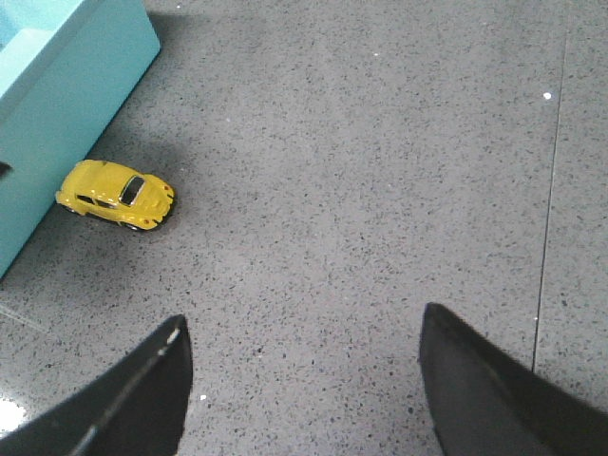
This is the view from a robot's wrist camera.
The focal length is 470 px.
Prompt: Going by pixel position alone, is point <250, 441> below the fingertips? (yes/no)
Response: Yes.

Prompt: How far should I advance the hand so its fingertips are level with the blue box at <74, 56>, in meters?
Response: 0.33 meters.

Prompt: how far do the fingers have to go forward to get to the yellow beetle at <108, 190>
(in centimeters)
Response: 26 centimeters.

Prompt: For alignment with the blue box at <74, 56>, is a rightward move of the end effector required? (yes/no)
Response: No.

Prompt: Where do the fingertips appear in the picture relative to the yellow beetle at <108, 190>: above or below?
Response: Below.

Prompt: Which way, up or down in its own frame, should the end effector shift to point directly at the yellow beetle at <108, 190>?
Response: Down.

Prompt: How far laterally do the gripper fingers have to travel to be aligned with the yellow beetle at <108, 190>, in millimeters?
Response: Left: 156 millimeters.

